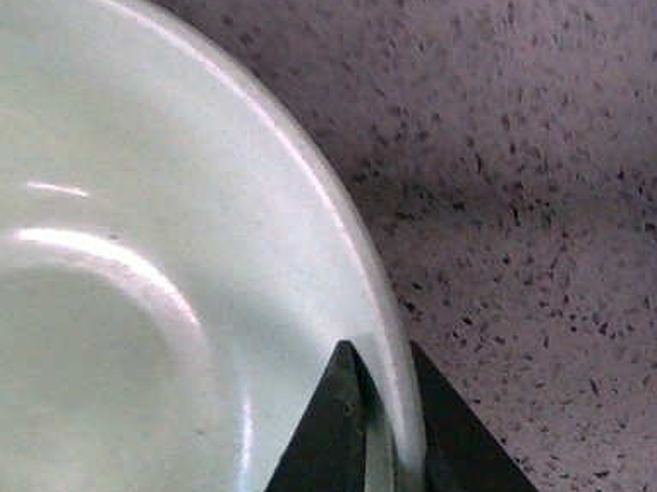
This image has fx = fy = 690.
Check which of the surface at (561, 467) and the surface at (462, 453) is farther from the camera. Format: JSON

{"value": "surface at (561, 467)"}

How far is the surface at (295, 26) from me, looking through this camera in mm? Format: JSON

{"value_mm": 132}

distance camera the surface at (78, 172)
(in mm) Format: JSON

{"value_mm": 117}

